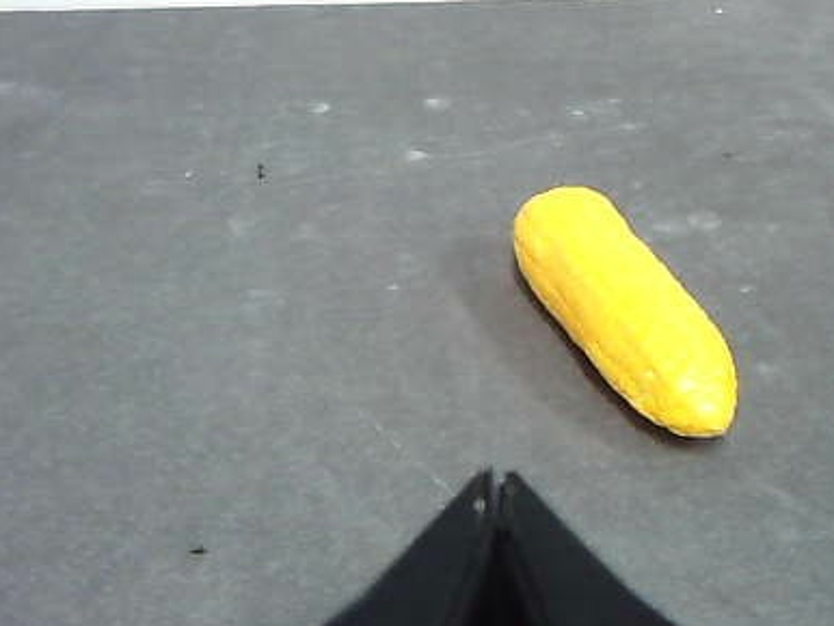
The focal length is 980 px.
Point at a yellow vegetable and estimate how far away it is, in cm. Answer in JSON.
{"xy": [593, 273], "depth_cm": 33.7}
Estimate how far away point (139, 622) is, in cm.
25.2
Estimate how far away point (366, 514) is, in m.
0.285
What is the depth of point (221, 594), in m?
0.260
